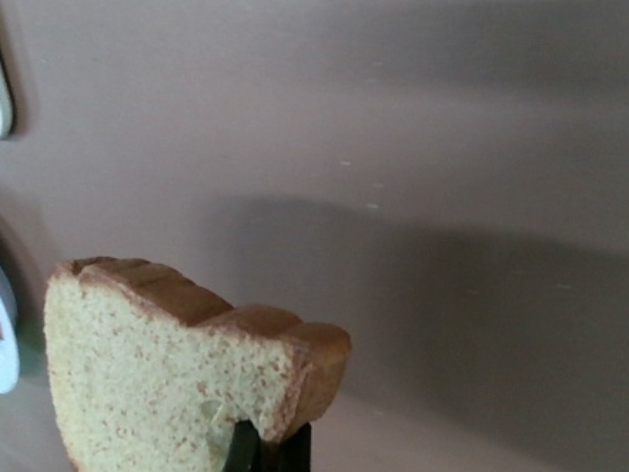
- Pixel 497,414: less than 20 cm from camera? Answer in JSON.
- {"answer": false}
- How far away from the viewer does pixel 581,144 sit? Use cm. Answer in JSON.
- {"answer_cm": 21.0}
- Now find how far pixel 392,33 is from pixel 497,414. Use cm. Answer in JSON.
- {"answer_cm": 18.7}
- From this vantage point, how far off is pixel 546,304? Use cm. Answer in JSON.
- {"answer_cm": 23.9}
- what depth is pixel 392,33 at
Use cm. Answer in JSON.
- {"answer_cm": 23.5}
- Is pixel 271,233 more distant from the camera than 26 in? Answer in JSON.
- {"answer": false}
